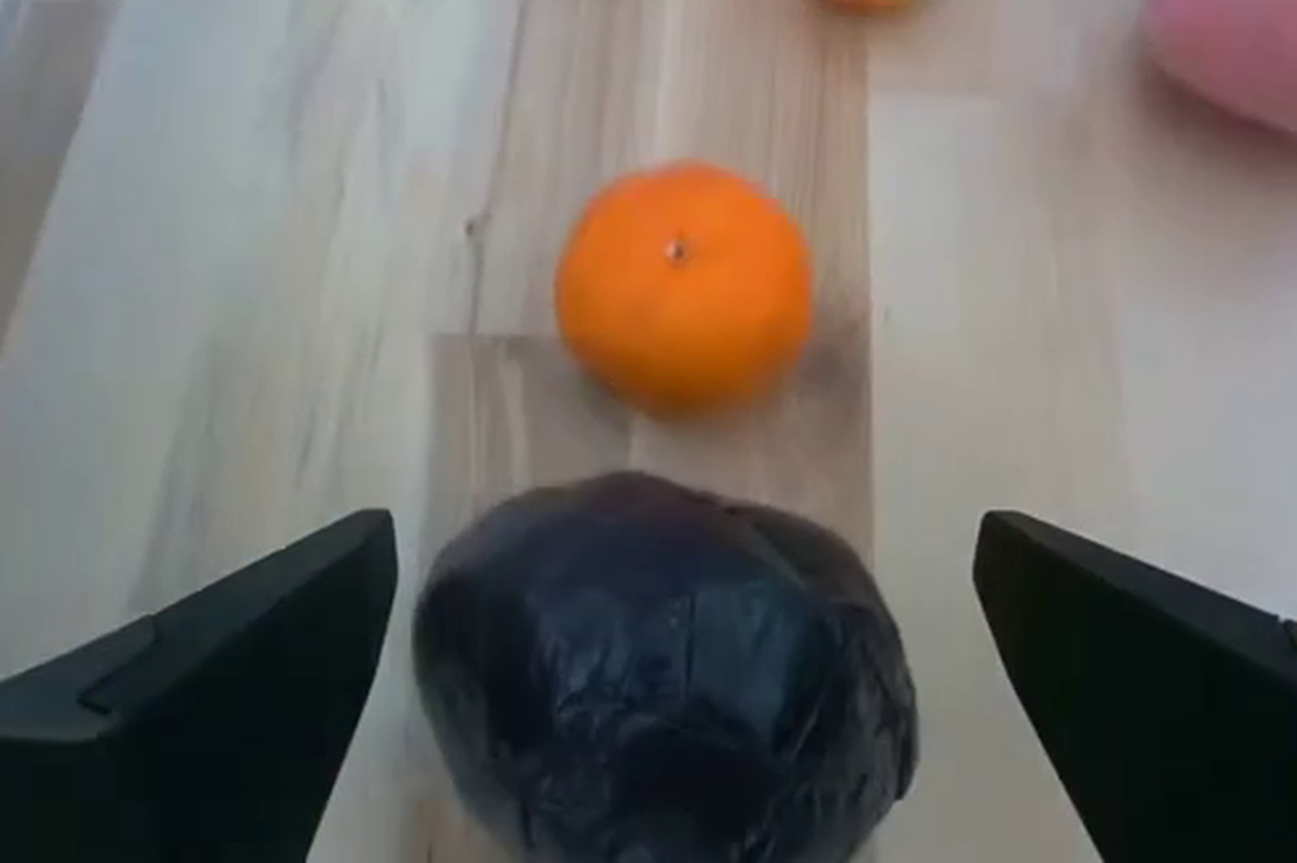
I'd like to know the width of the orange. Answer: 4.3 centimeters.
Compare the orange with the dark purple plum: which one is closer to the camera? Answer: The dark purple plum.
